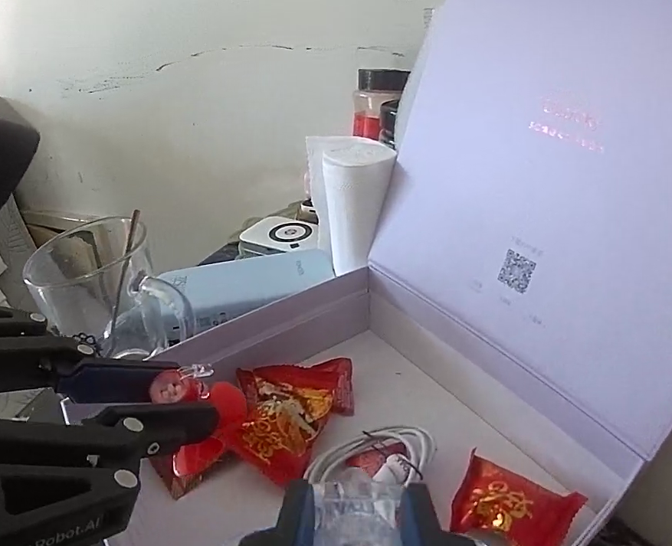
- Q: distance between point (62, 333) and point (565, 423) (centimetres)?
- 29.6 cm.
- What is the distance between point (282, 86) and point (154, 485), measured point to point (centimetres)?
- 44.1 cm.
- Is point (154, 485) more distant from the camera than 50 cm?
- No.
- Distance of point (282, 86) from camera < 94 cm?
- Yes.
- Is it the case that point (62, 333) is closer to the camera than point (591, 102)?
- No.
- Distance from camera: which is greater, point (588, 174) or point (263, 19)?
- Point (263, 19).
